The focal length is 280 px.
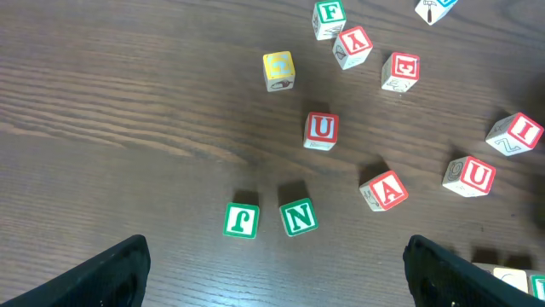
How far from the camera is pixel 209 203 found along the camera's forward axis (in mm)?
289

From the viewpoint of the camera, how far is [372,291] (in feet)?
0.893

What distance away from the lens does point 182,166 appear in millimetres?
297

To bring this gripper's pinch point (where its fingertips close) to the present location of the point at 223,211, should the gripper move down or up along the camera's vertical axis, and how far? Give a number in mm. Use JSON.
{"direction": "down", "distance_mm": 25}

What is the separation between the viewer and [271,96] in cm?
31.9

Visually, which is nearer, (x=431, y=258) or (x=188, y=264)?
(x=431, y=258)

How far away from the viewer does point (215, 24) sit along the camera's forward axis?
1.120ft

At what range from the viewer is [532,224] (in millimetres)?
290

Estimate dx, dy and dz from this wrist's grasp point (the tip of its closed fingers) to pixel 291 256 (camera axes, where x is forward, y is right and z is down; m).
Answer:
(0.183, 0.018, 0.069)

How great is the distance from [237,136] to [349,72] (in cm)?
15.3

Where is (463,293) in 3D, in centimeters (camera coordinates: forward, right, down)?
(6.4, 4.4, 3.2)

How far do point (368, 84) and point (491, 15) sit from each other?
0.197 meters

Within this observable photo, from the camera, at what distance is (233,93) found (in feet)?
1.047

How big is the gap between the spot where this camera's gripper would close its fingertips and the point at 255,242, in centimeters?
19.4

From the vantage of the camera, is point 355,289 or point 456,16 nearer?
point 355,289

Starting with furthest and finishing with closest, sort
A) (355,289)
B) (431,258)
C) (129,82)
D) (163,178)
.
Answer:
1. (129,82)
2. (163,178)
3. (355,289)
4. (431,258)

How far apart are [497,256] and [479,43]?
0.252 meters

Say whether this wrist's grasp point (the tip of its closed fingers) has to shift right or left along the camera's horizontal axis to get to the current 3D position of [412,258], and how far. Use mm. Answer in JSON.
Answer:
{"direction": "right", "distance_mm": 45}

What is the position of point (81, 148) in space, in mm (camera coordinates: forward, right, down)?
(299, -211, -6)

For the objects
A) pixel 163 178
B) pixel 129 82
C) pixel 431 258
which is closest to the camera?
pixel 431 258

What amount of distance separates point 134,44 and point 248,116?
16.8cm

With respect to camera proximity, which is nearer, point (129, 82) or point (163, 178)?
point (163, 178)

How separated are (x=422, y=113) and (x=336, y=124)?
11.6 centimetres

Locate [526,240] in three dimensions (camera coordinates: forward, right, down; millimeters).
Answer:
(287, 264, 91)

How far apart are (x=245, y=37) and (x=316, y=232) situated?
243mm

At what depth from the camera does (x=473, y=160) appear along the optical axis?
27.4 centimetres

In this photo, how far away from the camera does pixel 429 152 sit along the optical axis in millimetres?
307
